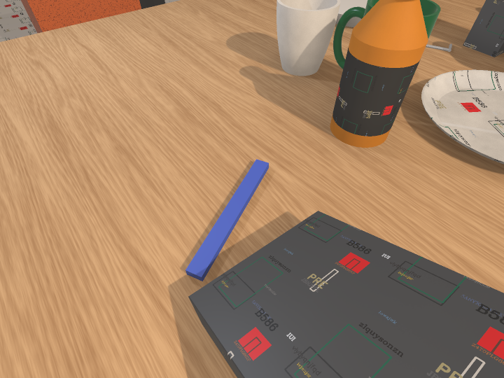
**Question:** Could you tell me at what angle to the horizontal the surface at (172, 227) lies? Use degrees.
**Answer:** 0

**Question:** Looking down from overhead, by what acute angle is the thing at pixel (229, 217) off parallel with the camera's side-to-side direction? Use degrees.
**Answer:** 66

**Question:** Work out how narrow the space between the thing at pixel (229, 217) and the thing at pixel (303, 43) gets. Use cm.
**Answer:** 17.9

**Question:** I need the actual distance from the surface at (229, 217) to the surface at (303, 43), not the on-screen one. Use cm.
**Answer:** 25.2

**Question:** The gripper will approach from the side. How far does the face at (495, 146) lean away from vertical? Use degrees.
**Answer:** 90

